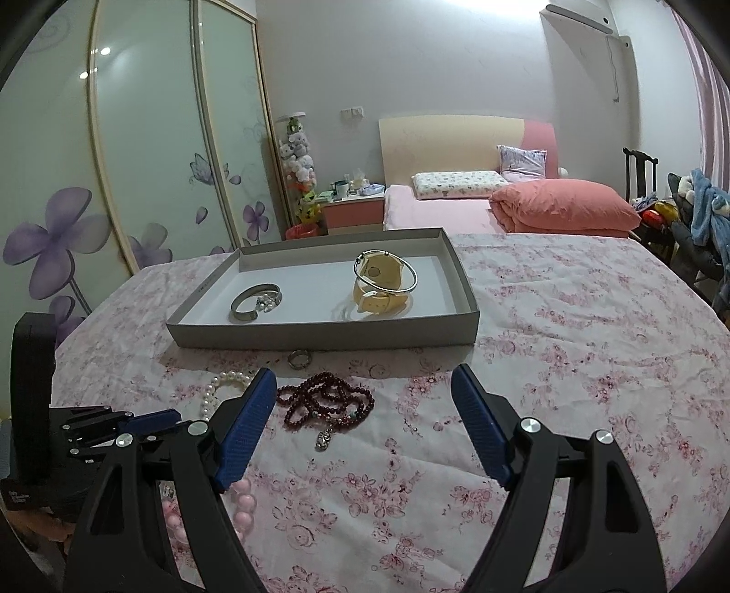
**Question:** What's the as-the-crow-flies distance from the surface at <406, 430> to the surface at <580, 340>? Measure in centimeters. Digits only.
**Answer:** 18.5

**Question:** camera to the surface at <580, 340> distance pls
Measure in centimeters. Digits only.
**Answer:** 20.7

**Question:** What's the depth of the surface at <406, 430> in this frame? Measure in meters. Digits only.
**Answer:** 0.173

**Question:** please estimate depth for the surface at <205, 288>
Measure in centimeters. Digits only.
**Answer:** 34.3

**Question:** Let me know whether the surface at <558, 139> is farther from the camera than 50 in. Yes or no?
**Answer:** yes

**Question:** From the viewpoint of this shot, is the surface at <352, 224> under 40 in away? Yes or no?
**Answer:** no

